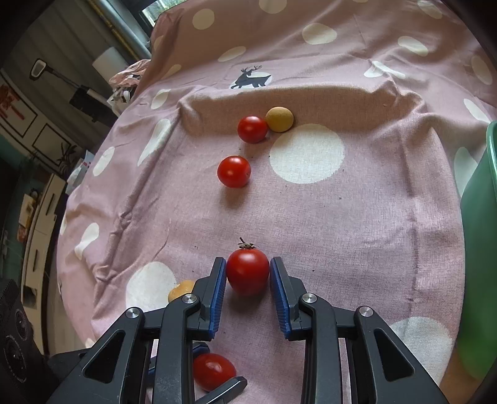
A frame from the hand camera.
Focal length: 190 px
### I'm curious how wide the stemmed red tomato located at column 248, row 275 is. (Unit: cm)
About 2.8 cm

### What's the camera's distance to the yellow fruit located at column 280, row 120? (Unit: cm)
About 16.1 cm

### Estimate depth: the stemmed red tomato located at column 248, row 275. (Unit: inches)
About 4.2 in

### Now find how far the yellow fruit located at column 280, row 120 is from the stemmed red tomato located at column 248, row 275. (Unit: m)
About 0.137 m

